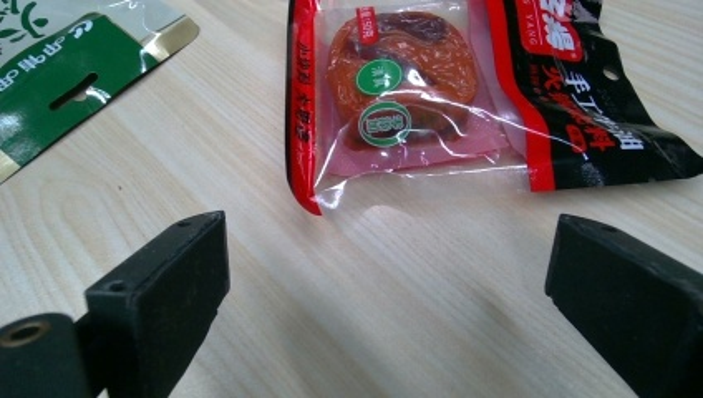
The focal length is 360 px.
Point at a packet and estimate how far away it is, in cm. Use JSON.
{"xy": [453, 87], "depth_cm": 13.7}
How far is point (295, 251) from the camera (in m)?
0.13
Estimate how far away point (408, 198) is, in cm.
13.4
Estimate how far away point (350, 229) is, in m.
0.13
